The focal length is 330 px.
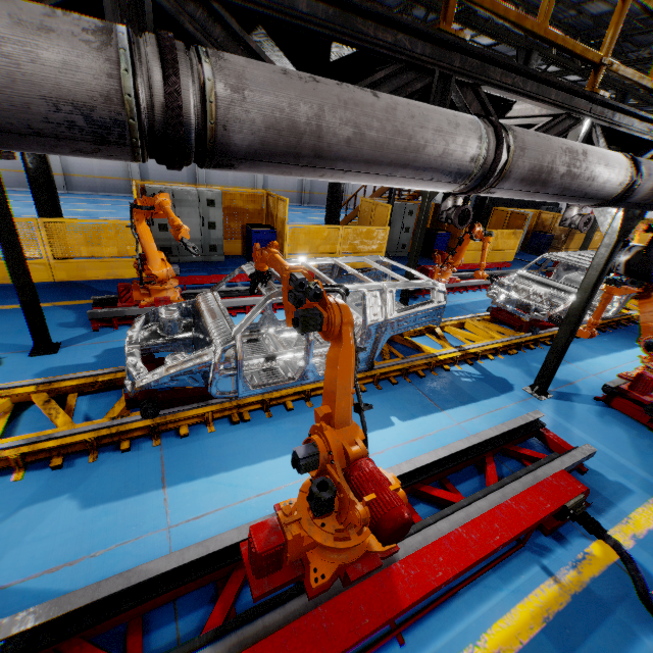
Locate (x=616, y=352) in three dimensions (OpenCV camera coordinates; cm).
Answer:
(704, 63, 792)

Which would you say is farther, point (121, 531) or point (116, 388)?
point (116, 388)

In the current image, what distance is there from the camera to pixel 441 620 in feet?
9.02

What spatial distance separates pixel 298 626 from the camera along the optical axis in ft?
6.98

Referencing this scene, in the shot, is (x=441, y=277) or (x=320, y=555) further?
(x=441, y=277)

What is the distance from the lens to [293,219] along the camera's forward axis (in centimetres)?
2006

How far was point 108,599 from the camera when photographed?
243 centimetres

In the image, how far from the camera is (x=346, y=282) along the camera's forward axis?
6379mm

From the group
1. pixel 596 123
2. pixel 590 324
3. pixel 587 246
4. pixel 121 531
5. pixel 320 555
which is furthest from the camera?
pixel 587 246

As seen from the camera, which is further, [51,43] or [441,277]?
[441,277]

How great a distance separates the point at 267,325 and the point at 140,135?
4.74 metres

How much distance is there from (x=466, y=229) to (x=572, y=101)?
6.26 metres

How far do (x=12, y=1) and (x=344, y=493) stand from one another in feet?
9.80

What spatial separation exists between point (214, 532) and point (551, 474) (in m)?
3.76

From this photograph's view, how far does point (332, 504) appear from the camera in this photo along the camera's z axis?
2.52 m

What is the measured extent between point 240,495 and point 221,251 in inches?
348

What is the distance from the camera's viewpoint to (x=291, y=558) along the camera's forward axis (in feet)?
8.51

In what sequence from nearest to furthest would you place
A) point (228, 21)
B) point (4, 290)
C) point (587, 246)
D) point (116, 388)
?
point (228, 21)
point (116, 388)
point (4, 290)
point (587, 246)

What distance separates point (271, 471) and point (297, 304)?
87.8 inches

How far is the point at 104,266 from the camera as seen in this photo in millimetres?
8414

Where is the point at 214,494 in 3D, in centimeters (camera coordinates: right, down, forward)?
(-121, 182, 354)

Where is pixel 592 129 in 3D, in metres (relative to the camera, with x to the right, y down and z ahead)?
(2.77, -2.06, 3.40)

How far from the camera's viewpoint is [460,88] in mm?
2514
